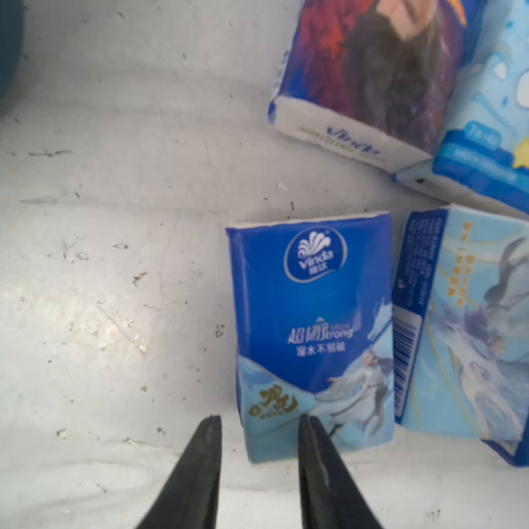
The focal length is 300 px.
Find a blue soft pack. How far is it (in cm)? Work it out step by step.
Position in the image: (311, 320)
Endpoints: (237, 343), (391, 332)
Span in pixels = sqrt((391 - 237)**2 + (343 - 332)**2) = 154 px
Physical span ~ 4.8 cm
Distance = focal length * physical span / span in pixels = 300 * 4.8 / 154 = 9.4 cm
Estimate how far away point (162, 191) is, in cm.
10.8
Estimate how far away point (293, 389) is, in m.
0.090
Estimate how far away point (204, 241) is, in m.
0.112
